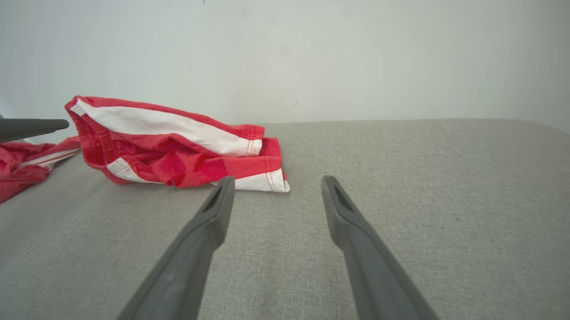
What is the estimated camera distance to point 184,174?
10.05 inches

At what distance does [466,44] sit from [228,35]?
49.7cm

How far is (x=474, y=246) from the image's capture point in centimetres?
17.3

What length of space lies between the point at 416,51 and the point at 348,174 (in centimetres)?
36.0

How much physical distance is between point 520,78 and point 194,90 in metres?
0.74

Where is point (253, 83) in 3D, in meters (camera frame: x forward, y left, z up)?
(0.542, 0.075, 0.185)

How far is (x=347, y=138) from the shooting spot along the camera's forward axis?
0.34 metres

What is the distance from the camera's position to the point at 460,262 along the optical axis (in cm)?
16.4

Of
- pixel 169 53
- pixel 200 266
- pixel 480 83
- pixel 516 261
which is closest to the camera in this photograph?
pixel 200 266

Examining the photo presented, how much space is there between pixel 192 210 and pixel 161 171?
0.199 ft

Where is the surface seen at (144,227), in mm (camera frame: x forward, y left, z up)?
(232, 150, -74)

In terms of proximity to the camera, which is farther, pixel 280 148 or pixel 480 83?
pixel 480 83

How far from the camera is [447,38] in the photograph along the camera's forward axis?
42.1 cm

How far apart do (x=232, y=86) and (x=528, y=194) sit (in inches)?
21.93

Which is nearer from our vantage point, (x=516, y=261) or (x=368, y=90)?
(x=516, y=261)

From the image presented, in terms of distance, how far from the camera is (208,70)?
0.55 m

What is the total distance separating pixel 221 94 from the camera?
572 millimetres

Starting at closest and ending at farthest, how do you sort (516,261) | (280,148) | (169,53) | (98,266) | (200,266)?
(200,266) < (516,261) < (98,266) < (280,148) < (169,53)

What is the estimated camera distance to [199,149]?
0.26 m

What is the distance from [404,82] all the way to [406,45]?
76 millimetres

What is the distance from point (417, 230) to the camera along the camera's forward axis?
0.624 ft

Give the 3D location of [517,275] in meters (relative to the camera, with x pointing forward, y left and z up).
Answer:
(0.150, -0.173, -0.087)

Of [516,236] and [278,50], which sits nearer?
[516,236]
